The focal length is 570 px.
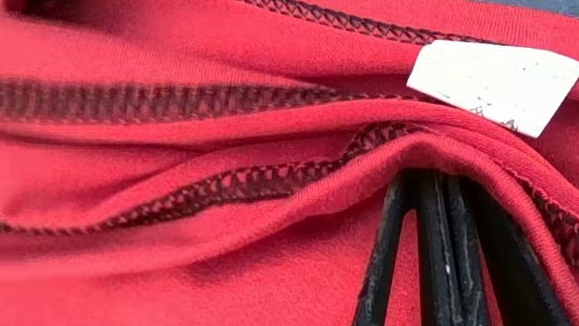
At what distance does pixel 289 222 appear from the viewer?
118 mm

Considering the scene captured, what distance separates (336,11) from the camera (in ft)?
0.389

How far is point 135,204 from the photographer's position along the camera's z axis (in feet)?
0.414

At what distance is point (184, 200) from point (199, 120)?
0.018 metres

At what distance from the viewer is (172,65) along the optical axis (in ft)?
0.394

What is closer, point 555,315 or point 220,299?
point 555,315

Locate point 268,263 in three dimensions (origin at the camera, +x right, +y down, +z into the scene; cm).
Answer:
(-0.4, 2.1, 12.4)

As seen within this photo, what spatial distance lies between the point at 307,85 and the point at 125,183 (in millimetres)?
45

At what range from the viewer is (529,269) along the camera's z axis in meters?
0.086

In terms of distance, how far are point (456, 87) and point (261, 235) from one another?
0.161ft

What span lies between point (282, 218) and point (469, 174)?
0.125ft

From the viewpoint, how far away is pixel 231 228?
0.400 feet

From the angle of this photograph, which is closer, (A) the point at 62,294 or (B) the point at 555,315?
(B) the point at 555,315

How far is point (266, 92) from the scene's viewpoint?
0.388ft

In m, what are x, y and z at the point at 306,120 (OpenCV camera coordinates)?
(0.004, -0.009, 0.115)

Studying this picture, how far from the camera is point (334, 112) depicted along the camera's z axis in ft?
0.372

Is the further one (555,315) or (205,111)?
(205,111)

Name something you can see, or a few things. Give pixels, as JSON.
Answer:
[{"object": "white label", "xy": [497, 85]}]
